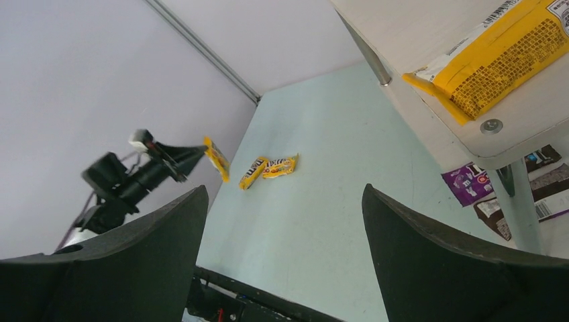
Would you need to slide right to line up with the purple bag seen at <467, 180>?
yes
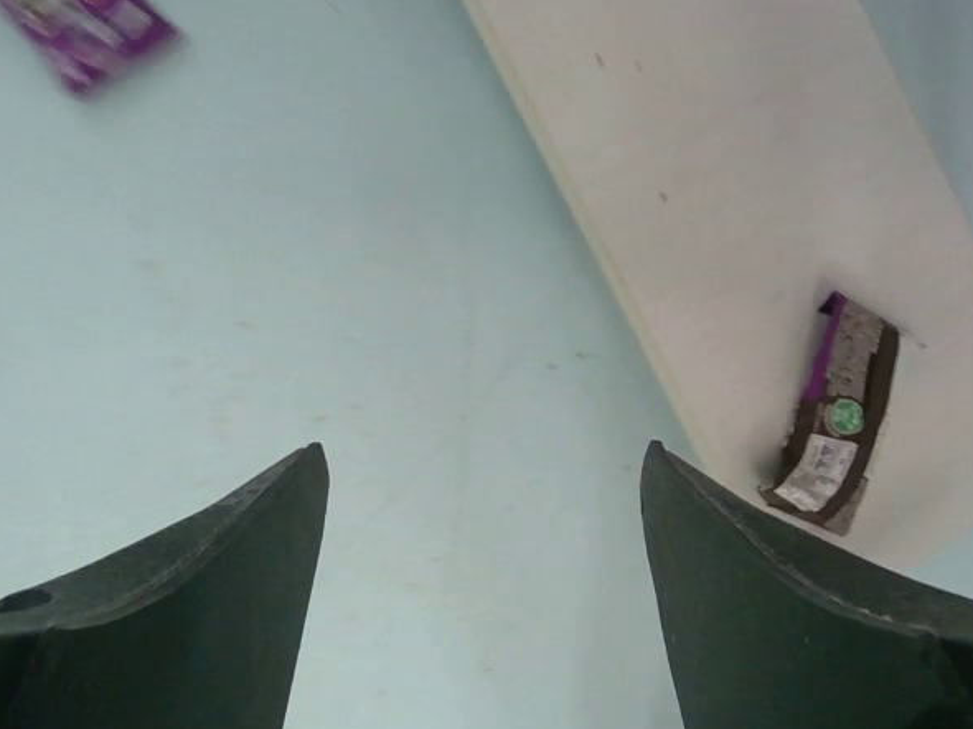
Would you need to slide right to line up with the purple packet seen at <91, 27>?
no
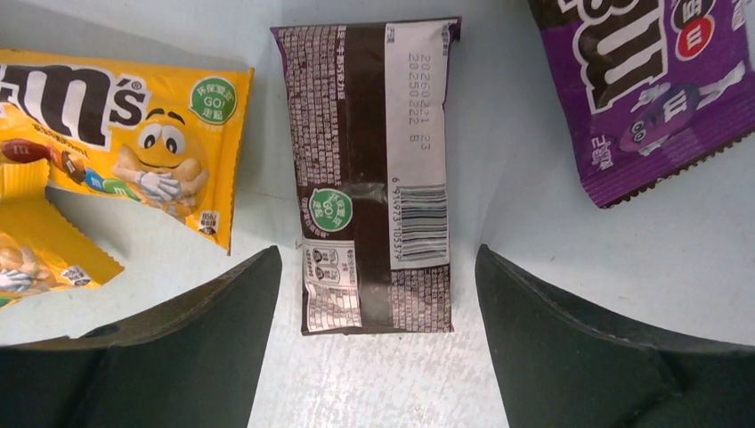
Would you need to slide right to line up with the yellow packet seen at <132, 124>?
no
